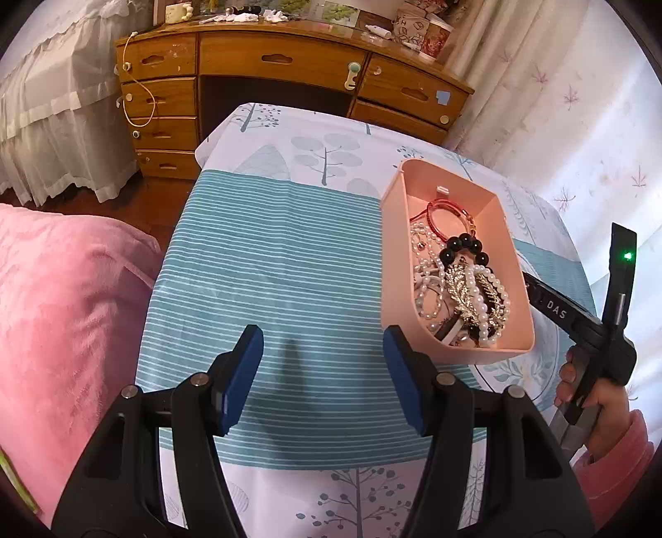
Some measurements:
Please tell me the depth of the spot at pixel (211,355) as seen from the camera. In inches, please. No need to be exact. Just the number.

5

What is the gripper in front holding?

Nothing

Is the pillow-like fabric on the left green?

No, it is pink.

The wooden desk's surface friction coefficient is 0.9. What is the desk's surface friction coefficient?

0.9

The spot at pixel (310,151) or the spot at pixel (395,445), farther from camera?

spot at pixel (310,151)

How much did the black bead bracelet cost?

The photo can't show what the bracelet cost.

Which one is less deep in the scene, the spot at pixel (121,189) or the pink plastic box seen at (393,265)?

pink plastic box seen at (393,265)

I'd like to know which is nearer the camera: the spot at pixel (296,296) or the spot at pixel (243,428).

spot at pixel (243,428)

